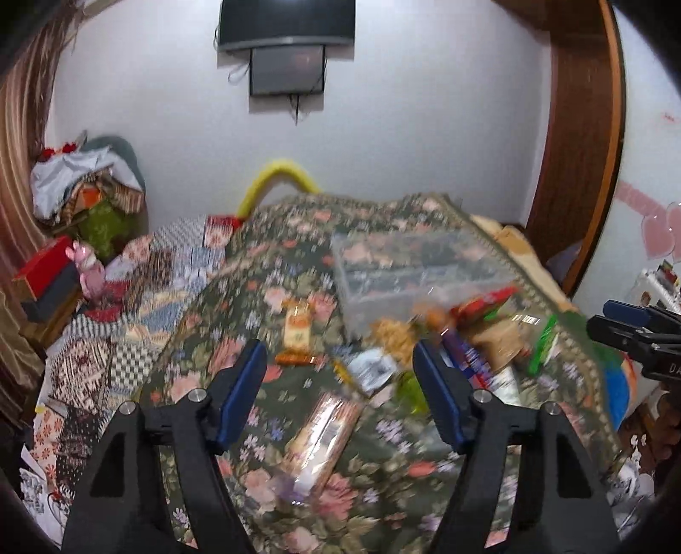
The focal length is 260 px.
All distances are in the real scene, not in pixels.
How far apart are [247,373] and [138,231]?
1.626 m

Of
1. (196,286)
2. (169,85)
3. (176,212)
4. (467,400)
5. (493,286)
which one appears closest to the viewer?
(467,400)

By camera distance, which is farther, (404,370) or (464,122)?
(464,122)

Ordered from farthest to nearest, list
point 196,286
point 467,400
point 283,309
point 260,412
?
1. point 196,286
2. point 283,309
3. point 260,412
4. point 467,400

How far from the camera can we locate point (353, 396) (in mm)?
264

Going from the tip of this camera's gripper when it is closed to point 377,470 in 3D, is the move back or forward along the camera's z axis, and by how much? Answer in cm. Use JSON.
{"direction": "forward", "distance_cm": 5.4}

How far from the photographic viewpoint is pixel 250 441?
218mm

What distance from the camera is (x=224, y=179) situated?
1318 mm

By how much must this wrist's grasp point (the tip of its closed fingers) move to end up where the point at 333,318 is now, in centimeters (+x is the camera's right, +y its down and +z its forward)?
(-1.0, 2.7, 24.4)

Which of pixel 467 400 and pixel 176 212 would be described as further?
pixel 176 212

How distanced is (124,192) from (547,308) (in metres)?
1.695

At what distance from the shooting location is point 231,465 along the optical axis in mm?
196

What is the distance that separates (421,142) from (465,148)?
0.371m

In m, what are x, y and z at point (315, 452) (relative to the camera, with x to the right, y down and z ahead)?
(-0.023, 0.156, 0.192)

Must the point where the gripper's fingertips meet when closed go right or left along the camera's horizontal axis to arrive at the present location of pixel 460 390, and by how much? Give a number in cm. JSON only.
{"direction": "right", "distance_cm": 3.9}

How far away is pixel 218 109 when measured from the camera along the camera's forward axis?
3.576 ft

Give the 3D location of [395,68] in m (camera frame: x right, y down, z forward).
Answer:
(0.316, -1.197, 1.146)

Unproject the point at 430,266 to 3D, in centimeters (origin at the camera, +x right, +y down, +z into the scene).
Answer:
(16.7, -1.7, 46.9)

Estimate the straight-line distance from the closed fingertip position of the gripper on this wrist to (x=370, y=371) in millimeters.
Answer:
156

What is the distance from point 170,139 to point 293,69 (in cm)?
77.4

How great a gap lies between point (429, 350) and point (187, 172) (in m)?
1.582

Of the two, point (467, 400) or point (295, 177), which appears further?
point (295, 177)

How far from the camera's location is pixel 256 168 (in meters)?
1.336

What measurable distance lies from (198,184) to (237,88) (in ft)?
1.929

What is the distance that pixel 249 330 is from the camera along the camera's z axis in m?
0.333

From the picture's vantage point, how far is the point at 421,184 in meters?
1.628

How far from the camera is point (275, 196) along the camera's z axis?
1.454 meters
